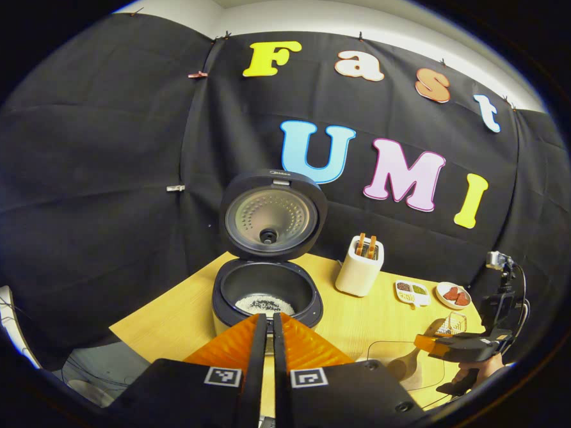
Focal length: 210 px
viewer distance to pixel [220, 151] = 951 mm
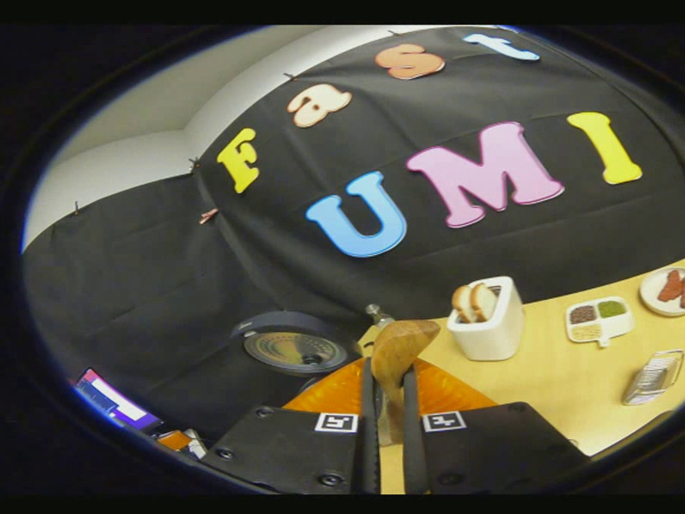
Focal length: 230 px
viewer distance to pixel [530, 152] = 363 mm
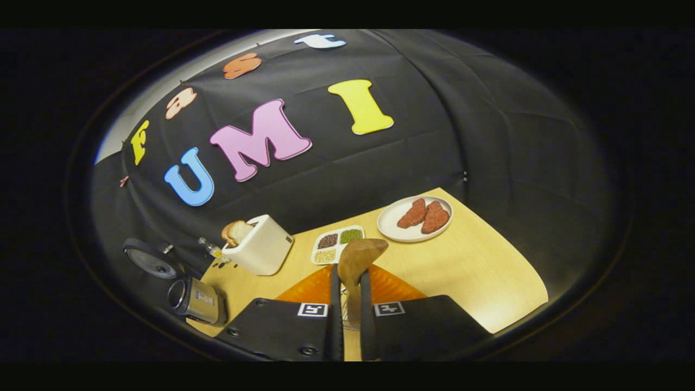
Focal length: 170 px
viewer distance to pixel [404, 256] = 303 mm
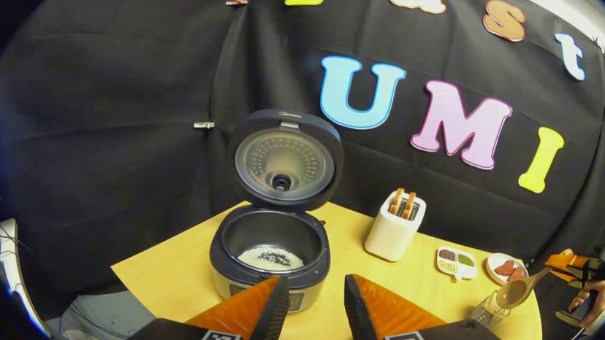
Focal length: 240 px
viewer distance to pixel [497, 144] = 646 mm
